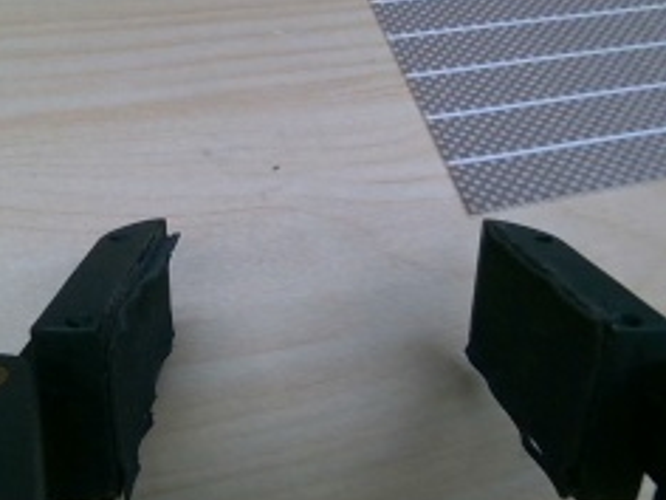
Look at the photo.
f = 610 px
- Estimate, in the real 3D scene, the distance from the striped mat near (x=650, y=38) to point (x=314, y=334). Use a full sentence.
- Measured in 3D, the distance from the striped mat near (x=650, y=38) to point (x=314, y=334) is 0.120 m.
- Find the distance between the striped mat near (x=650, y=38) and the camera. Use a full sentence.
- The camera sees the striped mat near (x=650, y=38) at a depth of 0.162 m.
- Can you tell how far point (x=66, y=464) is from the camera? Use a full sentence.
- Point (x=66, y=464) has a depth from the camera of 0.067 m.
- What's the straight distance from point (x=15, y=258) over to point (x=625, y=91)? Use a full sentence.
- As the crow flies, point (x=15, y=258) to point (x=625, y=91) is 0.140 m.
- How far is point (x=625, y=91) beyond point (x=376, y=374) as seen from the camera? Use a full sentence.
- The extra depth of point (x=625, y=91) over point (x=376, y=374) is 0.042 m.
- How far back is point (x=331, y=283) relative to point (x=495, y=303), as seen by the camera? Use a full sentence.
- Measured from the camera, point (x=331, y=283) sits behind point (x=495, y=303) by 0.026 m.
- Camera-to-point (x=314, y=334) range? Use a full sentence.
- From the lens, point (x=314, y=334) is about 0.110 m away.
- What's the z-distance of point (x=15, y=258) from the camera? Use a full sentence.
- The range from the camera to point (x=15, y=258) is 0.108 m.
